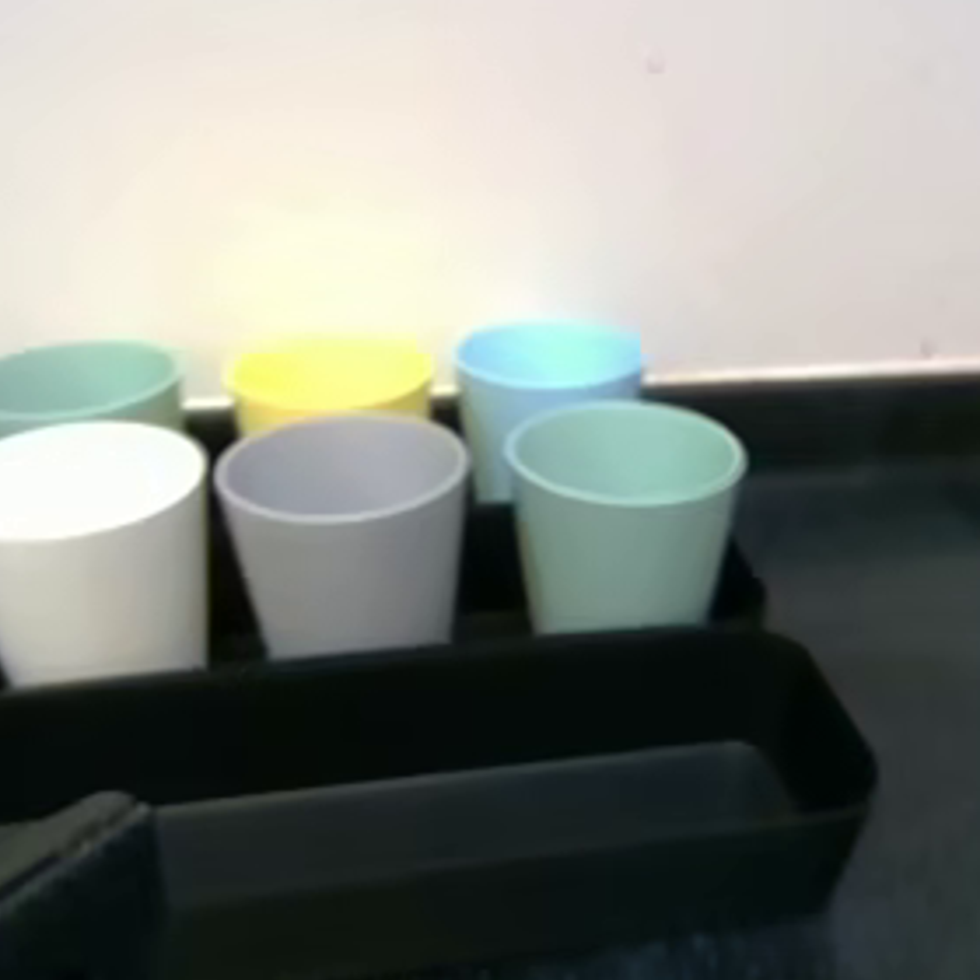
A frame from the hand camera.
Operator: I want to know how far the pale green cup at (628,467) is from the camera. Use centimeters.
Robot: 38.4 cm.
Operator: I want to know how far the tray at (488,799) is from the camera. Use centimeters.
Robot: 34.2 cm.
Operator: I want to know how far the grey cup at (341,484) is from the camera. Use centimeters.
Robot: 35.8 cm.
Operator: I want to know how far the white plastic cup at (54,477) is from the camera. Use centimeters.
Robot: 34.2 cm.
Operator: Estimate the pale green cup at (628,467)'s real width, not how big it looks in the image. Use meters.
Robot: 0.065 m.
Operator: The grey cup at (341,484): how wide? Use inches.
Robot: 2.5 in.
